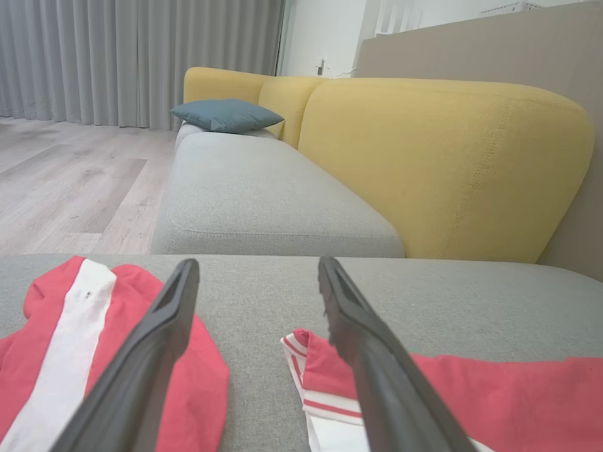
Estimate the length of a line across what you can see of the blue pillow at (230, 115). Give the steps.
Physical span ≈ 59.0 cm
Edge pixels: (176, 115), (280, 115)
Span in the image = 280 - 176 = 104 px
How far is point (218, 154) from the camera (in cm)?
106.7
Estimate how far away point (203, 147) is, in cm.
115.3
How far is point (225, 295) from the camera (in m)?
0.356
